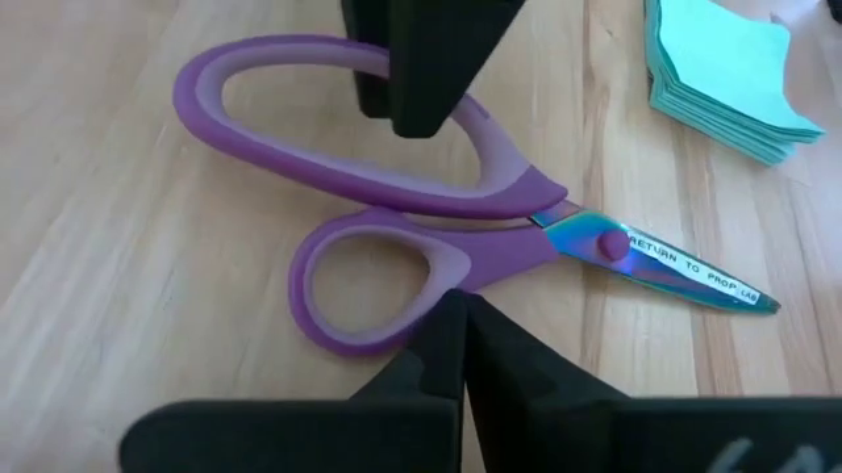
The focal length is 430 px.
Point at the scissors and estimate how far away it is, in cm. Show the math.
Pixel: (475, 256)
Opposite edges: (369, 354), (511, 142)
Apparent size = sqrt((511 - 369)^2 + (354 - 142)^2) = 255 px
Real size: about 6.5 cm
Distance = focal length * real size / apparent size = 430 * 6.5 / 255 = 11.0 cm
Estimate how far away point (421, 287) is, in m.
0.116
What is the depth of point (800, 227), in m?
0.192
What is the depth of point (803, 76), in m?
0.245
